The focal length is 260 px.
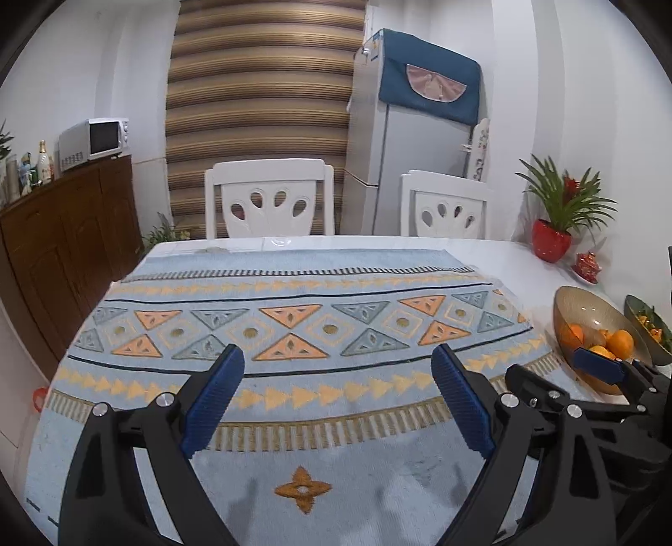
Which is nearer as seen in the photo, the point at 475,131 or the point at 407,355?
the point at 407,355

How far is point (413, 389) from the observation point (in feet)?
0.835

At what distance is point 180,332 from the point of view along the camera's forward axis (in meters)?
0.288

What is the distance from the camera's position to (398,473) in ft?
0.563

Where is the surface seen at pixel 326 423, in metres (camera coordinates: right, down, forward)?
(-0.010, 0.136, 0.216)

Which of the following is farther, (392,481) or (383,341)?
(383,341)

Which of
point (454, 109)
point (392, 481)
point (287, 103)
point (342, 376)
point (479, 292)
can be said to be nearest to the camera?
point (392, 481)

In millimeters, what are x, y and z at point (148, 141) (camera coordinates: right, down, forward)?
(-1307, -947, 1263)

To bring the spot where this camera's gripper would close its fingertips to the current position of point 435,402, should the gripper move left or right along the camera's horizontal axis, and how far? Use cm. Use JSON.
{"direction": "right", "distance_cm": 10.5}

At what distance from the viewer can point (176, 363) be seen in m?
0.246

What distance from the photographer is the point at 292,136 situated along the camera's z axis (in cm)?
154.6

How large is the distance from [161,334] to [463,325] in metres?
0.421

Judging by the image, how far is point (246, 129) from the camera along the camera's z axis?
1.451 m

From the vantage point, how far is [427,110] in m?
0.976

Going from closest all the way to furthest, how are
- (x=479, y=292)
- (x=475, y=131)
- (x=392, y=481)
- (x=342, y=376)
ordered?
(x=392, y=481)
(x=342, y=376)
(x=479, y=292)
(x=475, y=131)

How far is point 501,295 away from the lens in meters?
0.415

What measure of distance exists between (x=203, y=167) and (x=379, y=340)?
5.767 ft

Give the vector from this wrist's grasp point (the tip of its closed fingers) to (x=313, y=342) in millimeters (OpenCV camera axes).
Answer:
(-28, 42, 175)

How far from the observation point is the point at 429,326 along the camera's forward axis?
34.6cm

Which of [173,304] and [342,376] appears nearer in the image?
[342,376]

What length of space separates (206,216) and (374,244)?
18.46 inches

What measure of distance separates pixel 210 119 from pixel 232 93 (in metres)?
0.235

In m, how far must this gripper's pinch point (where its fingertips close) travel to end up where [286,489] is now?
0.143

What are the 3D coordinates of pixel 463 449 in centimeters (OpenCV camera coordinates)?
(12.2, 16.5, 18.7)

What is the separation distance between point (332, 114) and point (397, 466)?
184.2 centimetres

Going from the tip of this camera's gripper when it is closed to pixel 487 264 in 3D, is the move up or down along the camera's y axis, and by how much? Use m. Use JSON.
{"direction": "up", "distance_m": 0.068}

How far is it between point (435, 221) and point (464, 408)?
77.1 centimetres
